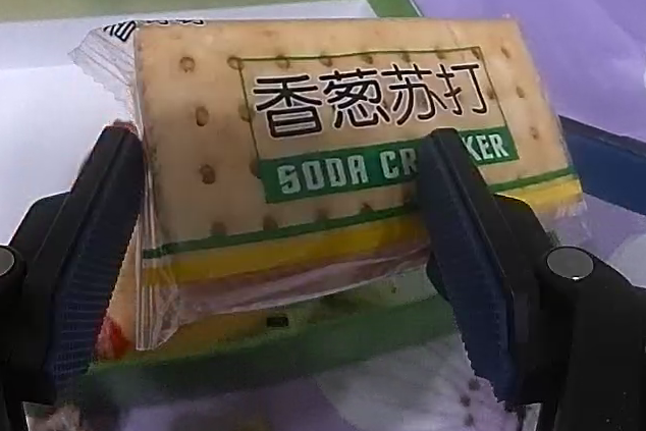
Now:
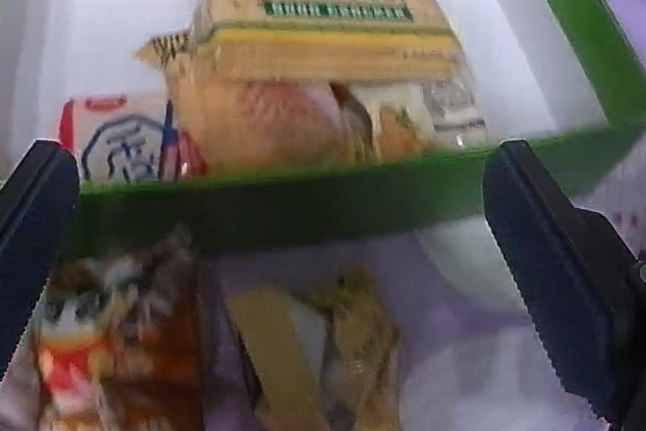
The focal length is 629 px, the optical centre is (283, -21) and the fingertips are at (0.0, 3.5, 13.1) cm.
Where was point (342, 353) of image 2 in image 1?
out of view
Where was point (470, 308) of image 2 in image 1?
out of view
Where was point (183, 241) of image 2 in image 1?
[72, 420]
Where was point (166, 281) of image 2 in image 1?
out of view
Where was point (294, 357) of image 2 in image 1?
out of view
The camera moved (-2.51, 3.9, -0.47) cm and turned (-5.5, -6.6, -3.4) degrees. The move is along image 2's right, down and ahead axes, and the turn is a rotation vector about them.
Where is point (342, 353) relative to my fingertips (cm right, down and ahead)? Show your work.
In image 1: out of view, so can't triangulate
Depth by eye: about 16.6 cm
Right of the camera: about 1.8 cm
Down from the camera: about 11.3 cm
Offset = (right, down, depth) - fingertips = (1.8, 11.3, 16.6) - (0.0, 3.5, 13.1) = (1.8, 7.8, 3.5) cm
Would the fingertips close on that exact spot? no
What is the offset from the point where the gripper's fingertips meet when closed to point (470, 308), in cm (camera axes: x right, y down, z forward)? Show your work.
In image 1: out of view, so can't triangulate
Depth by eye: about 22.1 cm
Right of the camera: about 7.5 cm
Down from the camera: about 13.3 cm
Offset = (right, down, depth) - fingertips = (7.5, 13.3, 22.1) - (0.0, 3.5, 13.1) = (7.5, 9.8, 9.0) cm
Would the fingertips close on that exact spot? no
